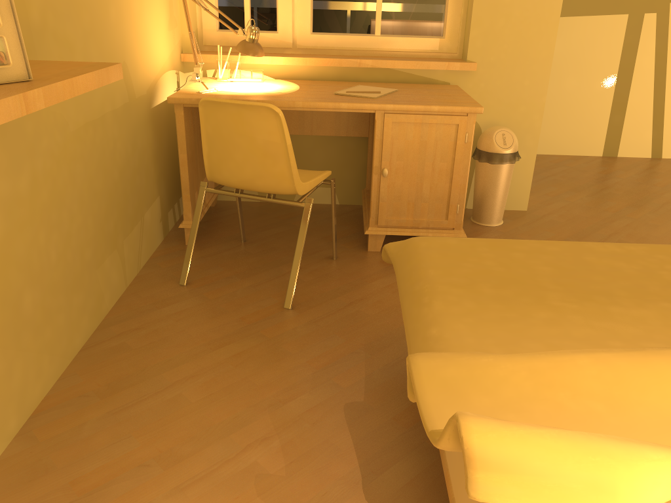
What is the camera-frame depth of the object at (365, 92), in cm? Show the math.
Opposite edges: (334, 93), (396, 89)
Actual size across the line of sight ≈ 30.3 cm
Size in pixels = √((396 − 334)² + (93 − 89)²) = 62 px
Focal length ≈ 580 px
Distance from the camera = focal length × actual size ÷ size in pixels = 580 × 30.3 ÷ 62 = 283.5 cm
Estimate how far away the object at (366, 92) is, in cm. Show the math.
Opposite edges: (347, 92), (381, 92)
Actual size across the line of sight ≈ 16.3 cm
Size in pixels = 381 − 347 = 34 px
Distance from the camera = focal length × actual size ÷ size in pixels = 580 × 16.3 ÷ 34 = 278.1 cm
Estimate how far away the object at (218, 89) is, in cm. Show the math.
Opposite edges: (198, 91), (241, 90)
Actual size across the line of sight ≈ 20.7 cm
Size in pixels = √((241 − 198)² + (91 − 90)²) = 43 px
Distance from the camera = focal length × actual size ÷ size in pixels = 580 × 20.7 ÷ 43 = 279.2 cm
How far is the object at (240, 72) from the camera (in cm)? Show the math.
Opposite edges: (213, 72), (263, 72)
Actual size across the line of sight ≈ 25.8 cm
Size in pixels = 263 − 213 = 50 px
Distance from the camera = focal length × actual size ÷ size in pixels = 580 × 25.8 ÷ 50 = 299.3 cm
